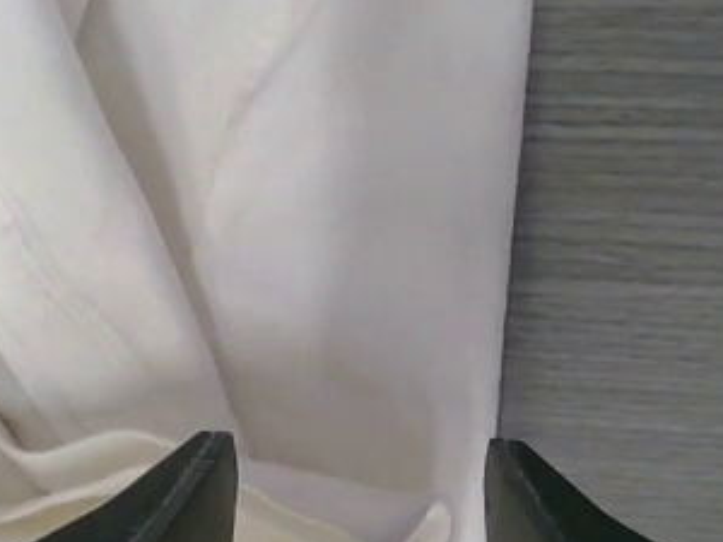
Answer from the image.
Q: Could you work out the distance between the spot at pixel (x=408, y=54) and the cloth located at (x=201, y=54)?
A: 4.5 centimeters
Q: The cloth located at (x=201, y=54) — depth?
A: 20.8 centimeters
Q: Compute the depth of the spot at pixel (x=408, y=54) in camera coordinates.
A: 20.1 centimeters
